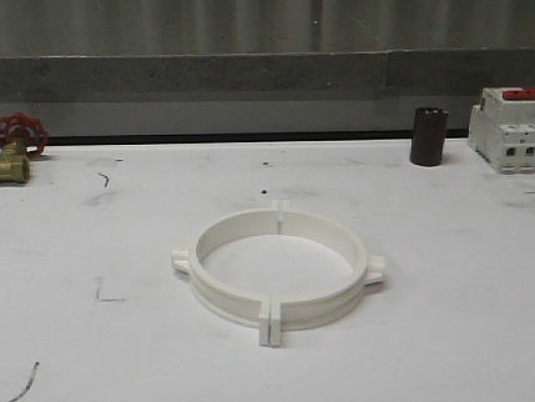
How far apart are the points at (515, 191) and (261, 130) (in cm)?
26.0
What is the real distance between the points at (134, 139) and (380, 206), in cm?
28.3
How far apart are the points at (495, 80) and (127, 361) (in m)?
0.481
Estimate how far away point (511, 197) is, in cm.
53.1
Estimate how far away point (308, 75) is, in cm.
62.0
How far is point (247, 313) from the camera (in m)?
0.374
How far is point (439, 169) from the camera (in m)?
0.588
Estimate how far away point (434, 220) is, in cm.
49.6
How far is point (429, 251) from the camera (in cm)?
45.4
